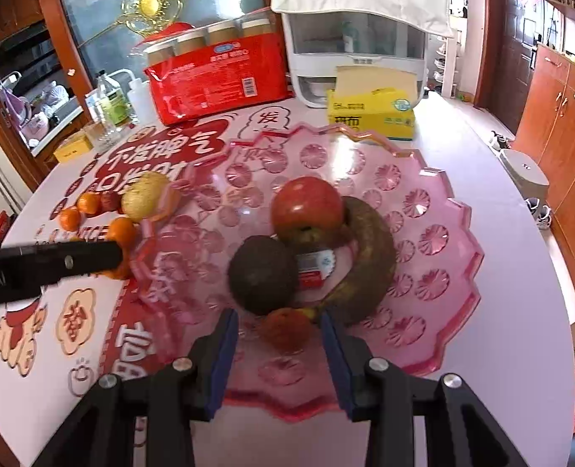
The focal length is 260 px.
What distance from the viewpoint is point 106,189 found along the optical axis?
0.388 metres

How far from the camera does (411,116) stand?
325 millimetres

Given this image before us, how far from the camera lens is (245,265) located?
187mm

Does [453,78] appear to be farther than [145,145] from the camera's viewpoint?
Yes

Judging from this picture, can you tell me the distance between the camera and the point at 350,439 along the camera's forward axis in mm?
140

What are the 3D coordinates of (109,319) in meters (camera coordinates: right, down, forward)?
(-0.196, 0.092, 0.223)

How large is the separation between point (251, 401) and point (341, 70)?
1.458 feet

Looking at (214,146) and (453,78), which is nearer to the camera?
(214,146)

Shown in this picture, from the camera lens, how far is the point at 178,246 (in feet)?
0.699

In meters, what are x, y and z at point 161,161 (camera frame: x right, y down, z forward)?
(-0.222, -0.132, 0.408)

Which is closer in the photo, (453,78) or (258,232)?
(258,232)

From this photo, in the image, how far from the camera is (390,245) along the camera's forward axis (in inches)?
7.57

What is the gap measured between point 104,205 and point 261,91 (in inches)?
14.43

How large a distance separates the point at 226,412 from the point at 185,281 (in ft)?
0.366

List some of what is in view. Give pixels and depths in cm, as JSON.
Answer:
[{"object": "tray", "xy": [438, 220], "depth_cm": 19.2}, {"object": "dark avocado", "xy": [263, 274], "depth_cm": 17.8}, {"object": "red apple", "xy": [306, 202], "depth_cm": 20.5}, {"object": "small red fruit", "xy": [287, 329], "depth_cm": 15.7}]

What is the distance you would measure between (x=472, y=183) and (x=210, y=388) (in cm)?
37.7

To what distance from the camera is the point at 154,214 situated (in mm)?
211

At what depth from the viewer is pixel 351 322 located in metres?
0.169
